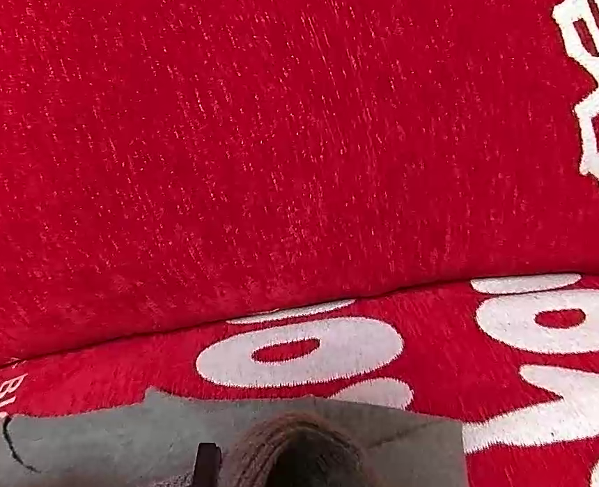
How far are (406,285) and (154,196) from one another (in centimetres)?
18.0

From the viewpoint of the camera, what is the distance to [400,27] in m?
0.21

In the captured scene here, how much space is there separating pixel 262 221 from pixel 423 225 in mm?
95

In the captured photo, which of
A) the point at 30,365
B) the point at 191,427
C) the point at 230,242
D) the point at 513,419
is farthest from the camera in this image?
the point at 30,365

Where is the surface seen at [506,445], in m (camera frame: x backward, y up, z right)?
(-0.186, -0.095, 0.112)

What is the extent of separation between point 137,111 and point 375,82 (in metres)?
0.13

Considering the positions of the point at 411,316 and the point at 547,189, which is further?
the point at 411,316

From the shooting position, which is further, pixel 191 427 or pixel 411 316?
pixel 411 316

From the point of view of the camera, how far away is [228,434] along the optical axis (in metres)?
0.21

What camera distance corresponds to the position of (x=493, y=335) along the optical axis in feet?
0.85

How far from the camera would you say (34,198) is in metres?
0.23

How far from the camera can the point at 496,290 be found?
0.973 ft

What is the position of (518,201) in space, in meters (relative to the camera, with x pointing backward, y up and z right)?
(-0.241, 0.033, 0.135)

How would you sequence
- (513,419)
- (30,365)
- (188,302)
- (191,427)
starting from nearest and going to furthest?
(513,419)
(191,427)
(188,302)
(30,365)

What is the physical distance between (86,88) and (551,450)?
318 millimetres

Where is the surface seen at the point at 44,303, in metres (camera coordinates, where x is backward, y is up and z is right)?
(-0.266, -0.036, -0.181)

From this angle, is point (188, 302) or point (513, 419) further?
point (188, 302)

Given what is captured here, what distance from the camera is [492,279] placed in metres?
0.31

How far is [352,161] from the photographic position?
231 mm

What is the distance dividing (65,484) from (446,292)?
292mm

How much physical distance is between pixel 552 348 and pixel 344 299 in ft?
0.52

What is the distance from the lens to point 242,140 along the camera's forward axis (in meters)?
0.23

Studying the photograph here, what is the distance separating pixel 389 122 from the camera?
0.22 m
